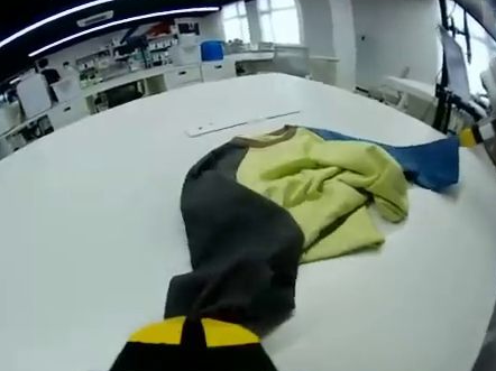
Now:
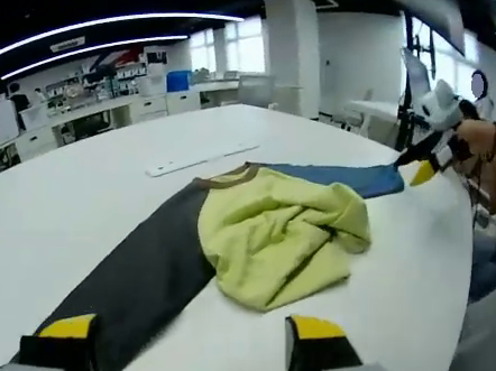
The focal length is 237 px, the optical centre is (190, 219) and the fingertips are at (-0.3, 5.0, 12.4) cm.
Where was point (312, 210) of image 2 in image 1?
[349, 172]
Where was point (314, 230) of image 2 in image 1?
[350, 191]
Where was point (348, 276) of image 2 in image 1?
[382, 243]
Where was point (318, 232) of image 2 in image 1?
[353, 194]
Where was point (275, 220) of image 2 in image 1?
[312, 178]
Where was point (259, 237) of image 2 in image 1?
[295, 191]
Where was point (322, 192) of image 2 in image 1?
[359, 154]
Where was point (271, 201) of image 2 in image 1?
[308, 160]
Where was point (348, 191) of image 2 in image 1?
[385, 155]
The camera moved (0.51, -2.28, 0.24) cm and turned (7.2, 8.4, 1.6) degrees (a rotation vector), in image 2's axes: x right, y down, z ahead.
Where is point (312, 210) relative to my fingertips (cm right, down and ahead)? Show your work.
Same point in image 1: (349, 172)
Lens distortion: too large to triangulate
Depth by eye: about 29.0 cm
Right of the camera: about 16.5 cm
Down from the camera: about -1.2 cm
From the fingertips = (right, down, depth) - fingertips = (16.5, -1.2, 29.0) - (-0.3, 5.0, 12.4) = (16.8, -6.2, 16.6) cm
Is that point where the fingertips would close? no
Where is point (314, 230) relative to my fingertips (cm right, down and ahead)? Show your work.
Same point in image 1: (350, 191)
Lens distortion: too large to triangulate
Depth by eye: about 26.5 cm
Right of the camera: about 15.4 cm
Down from the camera: about 1.4 cm
From the fingertips = (right, down, depth) - fingertips = (15.4, 1.4, 26.5) - (-0.3, 5.0, 12.4) = (15.7, -3.6, 14.1) cm
Is that point where the fingertips would close? no
